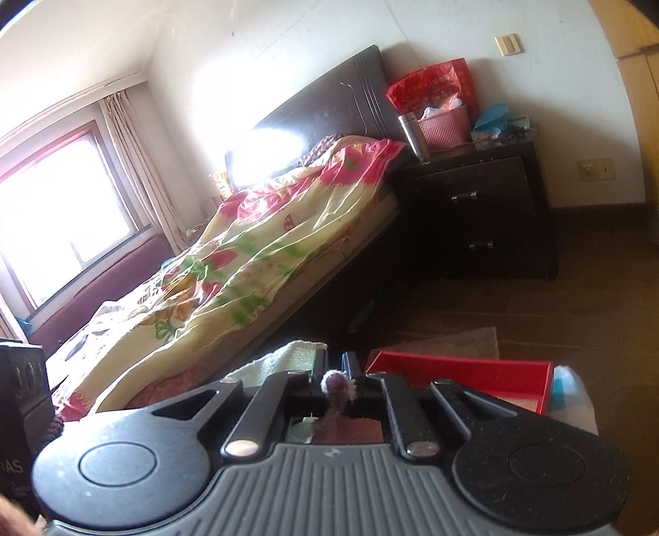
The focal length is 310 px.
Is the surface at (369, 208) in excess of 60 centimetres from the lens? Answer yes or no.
Yes.

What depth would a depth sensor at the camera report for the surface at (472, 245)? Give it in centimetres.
102.3

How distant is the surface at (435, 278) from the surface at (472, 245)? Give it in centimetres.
25.1

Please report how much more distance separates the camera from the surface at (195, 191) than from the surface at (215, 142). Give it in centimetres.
63.1

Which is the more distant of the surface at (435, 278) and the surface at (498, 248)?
surface at (435, 278)

